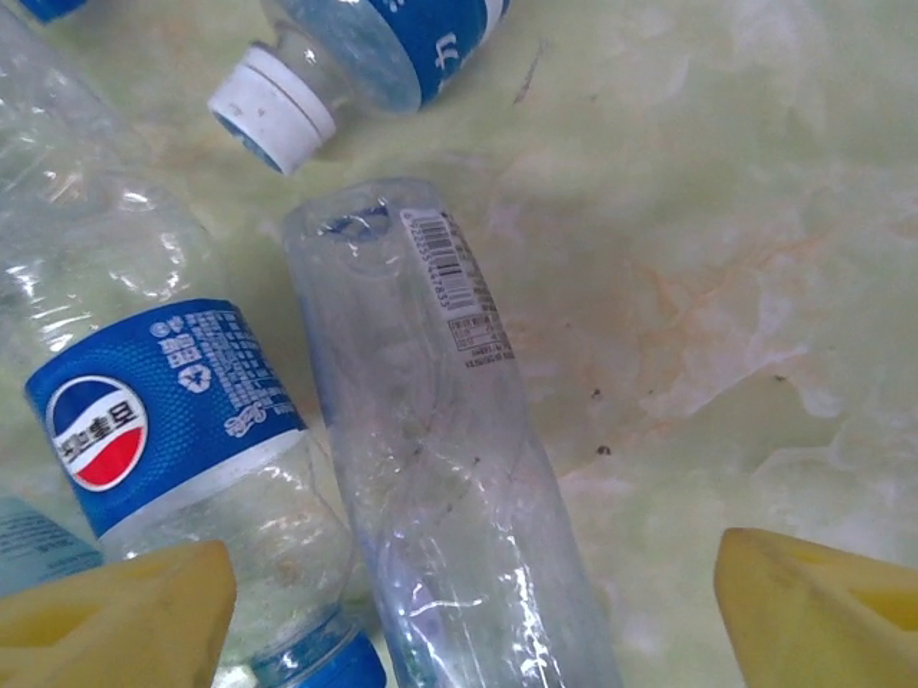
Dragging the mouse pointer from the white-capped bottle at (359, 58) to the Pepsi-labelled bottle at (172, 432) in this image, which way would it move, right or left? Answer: left
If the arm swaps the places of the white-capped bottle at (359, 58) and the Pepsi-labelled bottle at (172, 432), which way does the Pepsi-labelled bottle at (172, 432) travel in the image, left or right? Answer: right
